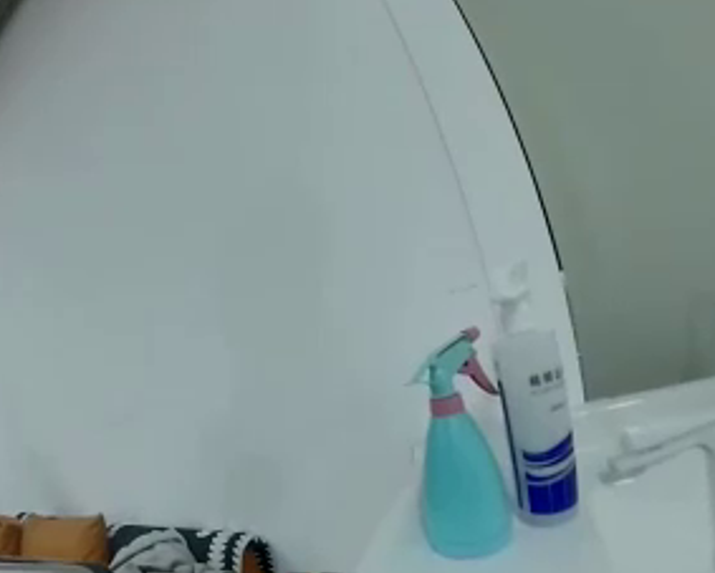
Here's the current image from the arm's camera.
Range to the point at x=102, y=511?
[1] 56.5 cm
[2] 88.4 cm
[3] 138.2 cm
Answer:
2
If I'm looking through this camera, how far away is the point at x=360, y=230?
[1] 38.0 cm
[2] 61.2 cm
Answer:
2
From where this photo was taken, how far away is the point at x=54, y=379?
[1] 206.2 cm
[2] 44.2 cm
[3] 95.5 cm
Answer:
3
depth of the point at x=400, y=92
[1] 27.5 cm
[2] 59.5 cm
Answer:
2
